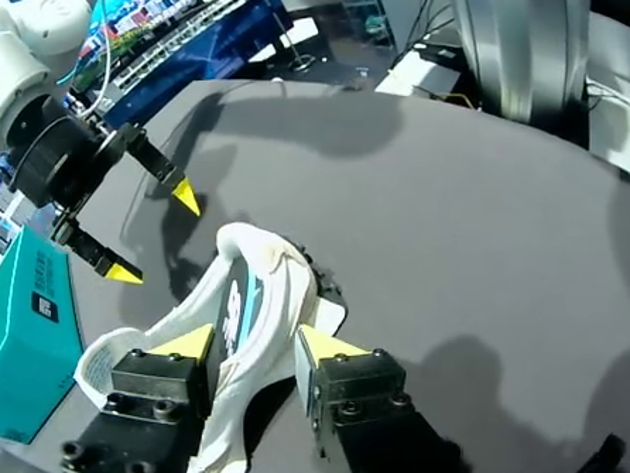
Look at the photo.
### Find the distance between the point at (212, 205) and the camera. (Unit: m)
0.407 metres

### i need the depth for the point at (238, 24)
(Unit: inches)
80.8 inches

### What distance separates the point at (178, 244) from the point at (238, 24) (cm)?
252.0 centimetres

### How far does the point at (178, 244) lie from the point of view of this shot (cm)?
38.8 centimetres

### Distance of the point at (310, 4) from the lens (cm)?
323.8 centimetres

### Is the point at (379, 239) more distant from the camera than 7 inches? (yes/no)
yes

